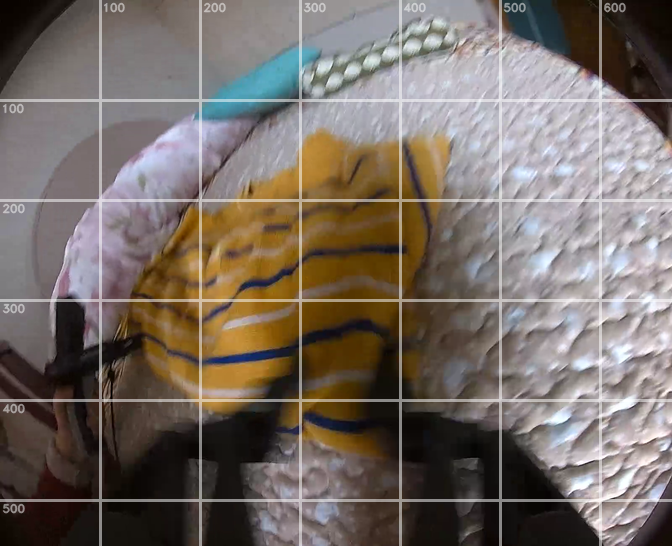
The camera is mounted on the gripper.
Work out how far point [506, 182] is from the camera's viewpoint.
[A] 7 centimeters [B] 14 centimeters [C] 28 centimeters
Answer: [B]
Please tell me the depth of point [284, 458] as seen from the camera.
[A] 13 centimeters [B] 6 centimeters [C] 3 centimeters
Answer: [A]
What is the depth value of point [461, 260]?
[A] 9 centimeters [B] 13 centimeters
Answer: [B]
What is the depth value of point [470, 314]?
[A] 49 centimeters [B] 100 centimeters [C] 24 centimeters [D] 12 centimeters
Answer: [D]
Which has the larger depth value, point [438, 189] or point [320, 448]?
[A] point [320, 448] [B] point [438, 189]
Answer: [B]
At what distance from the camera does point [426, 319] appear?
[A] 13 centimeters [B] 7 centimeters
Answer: [A]
